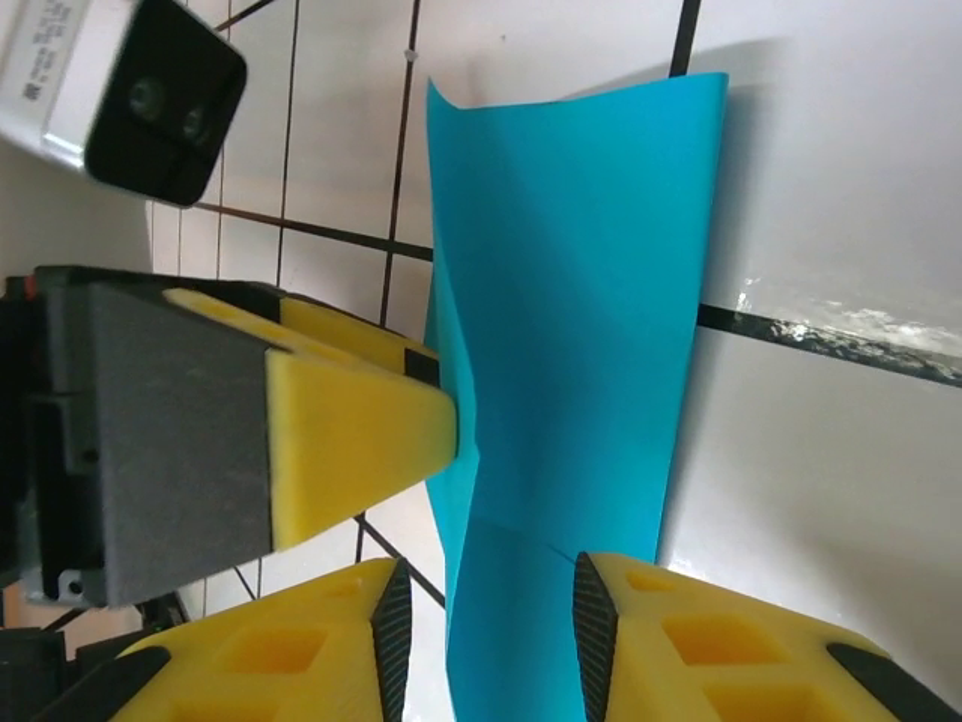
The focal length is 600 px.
gripper cam: up or down to line up with the cyan-blue paper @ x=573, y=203?
up
Tell me which way, left or right, the TCP should go for the cyan-blue paper.
right
The cyan-blue paper: how far in front of the fingers, along the direction the hand points?
63 millimetres
